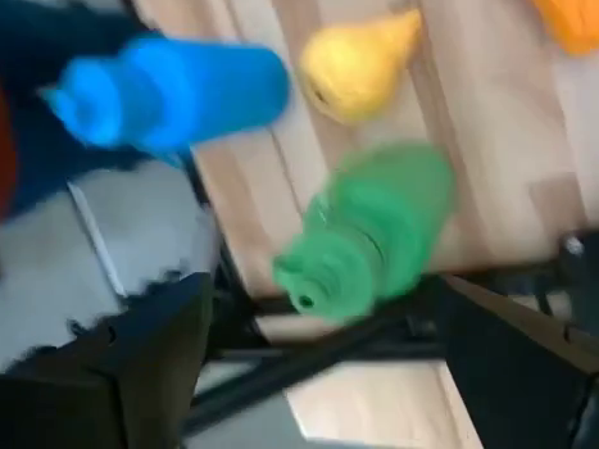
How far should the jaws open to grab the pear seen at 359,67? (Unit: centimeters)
7.6 centimeters

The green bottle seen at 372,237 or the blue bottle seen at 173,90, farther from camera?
the blue bottle

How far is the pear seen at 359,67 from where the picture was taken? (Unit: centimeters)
27.0 centimeters

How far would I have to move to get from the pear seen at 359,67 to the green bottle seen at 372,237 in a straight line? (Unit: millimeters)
133 millimeters

